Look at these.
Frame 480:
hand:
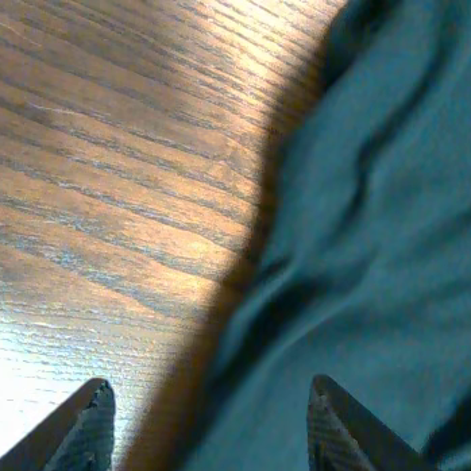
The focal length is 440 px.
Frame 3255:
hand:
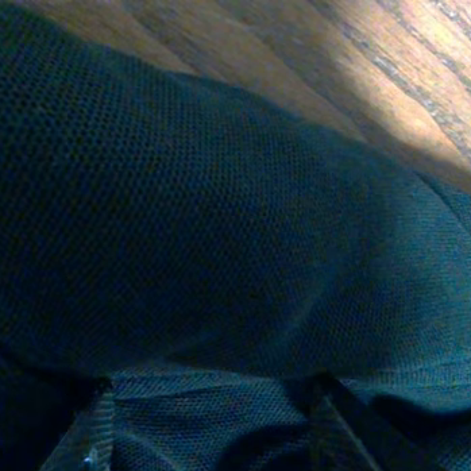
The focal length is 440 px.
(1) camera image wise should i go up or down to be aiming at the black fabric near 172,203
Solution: Up, in the image.
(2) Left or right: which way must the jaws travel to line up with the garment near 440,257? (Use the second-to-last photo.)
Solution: Confirmed: right.
